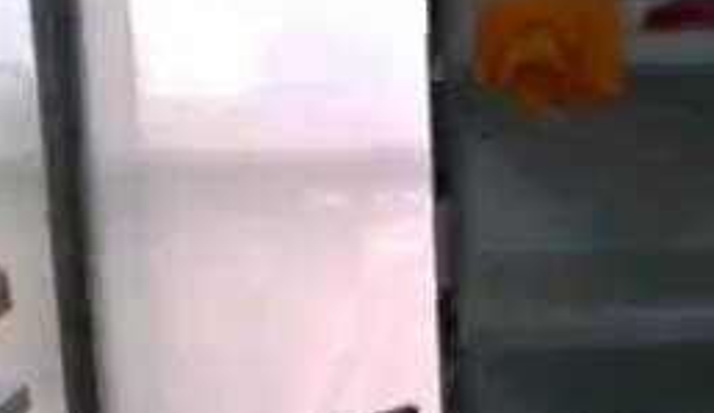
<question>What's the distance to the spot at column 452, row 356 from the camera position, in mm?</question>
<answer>1067mm.</answer>
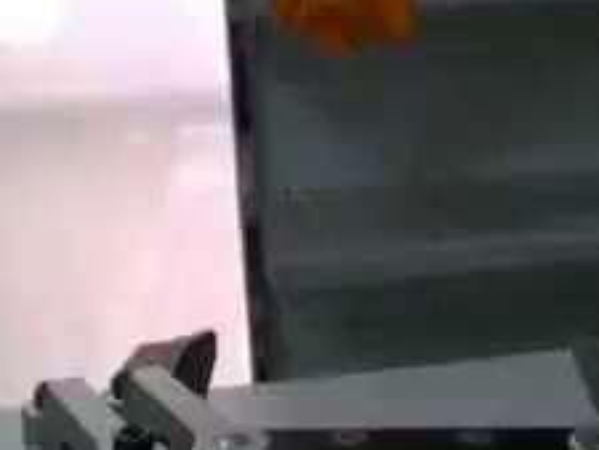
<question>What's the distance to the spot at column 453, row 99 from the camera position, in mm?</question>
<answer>1521mm.</answer>
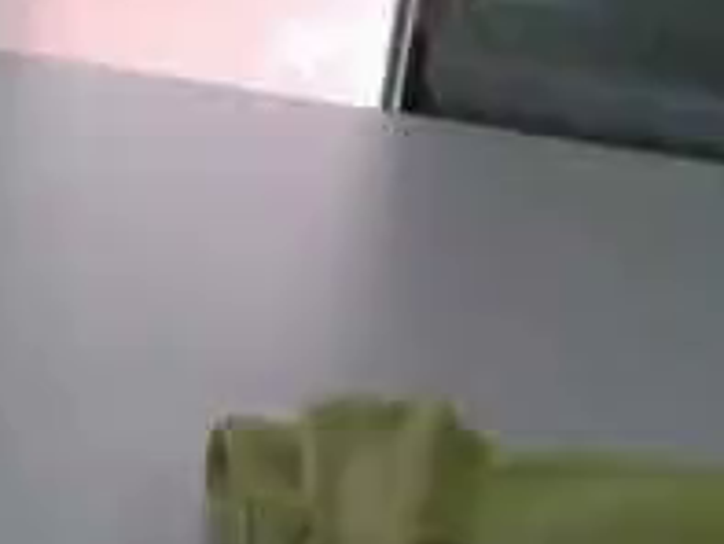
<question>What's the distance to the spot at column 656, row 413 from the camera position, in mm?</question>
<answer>338mm.</answer>
